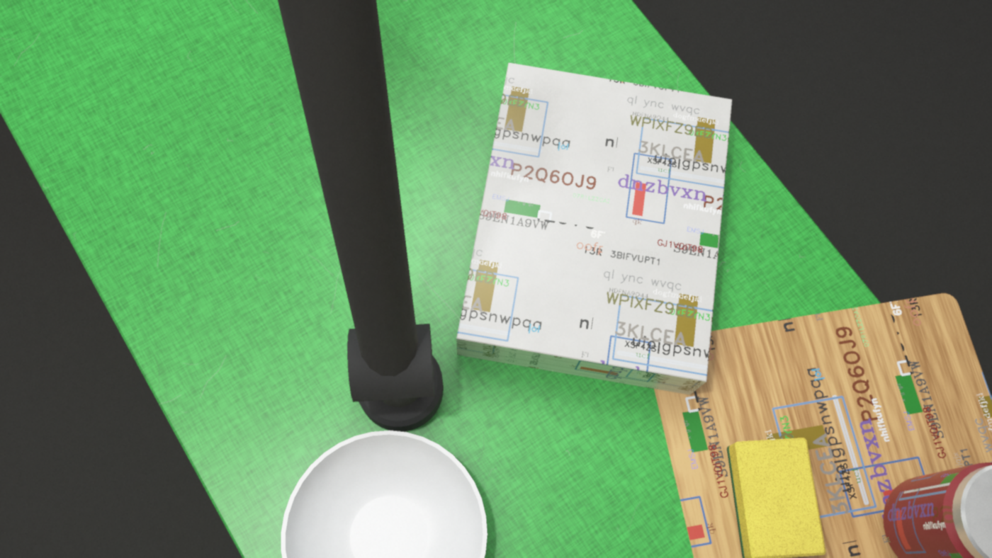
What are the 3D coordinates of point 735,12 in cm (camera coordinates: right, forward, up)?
(45.2, 165.0, 50.5)

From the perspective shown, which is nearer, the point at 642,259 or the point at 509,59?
the point at 642,259

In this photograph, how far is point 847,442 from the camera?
751 mm

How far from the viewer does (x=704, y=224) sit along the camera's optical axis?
0.751 m

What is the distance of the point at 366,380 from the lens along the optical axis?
24.67 inches

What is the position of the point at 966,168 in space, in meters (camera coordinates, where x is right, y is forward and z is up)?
(0.841, 1.561, 0.198)

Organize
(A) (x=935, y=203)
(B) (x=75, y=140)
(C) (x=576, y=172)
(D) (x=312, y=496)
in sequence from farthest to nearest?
(A) (x=935, y=203) → (B) (x=75, y=140) → (C) (x=576, y=172) → (D) (x=312, y=496)

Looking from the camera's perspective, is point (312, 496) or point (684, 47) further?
point (684, 47)

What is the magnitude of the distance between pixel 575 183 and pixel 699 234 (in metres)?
0.116

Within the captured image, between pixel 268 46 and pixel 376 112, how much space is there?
0.489 metres

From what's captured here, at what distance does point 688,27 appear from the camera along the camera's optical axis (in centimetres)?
163.5

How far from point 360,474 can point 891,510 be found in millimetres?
436

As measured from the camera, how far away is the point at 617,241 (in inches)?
29.23

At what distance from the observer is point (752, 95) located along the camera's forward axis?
1.593 meters

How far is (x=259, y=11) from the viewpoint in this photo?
34.25 inches

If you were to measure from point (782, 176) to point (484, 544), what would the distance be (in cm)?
108.5

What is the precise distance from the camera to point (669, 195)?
0.758 m
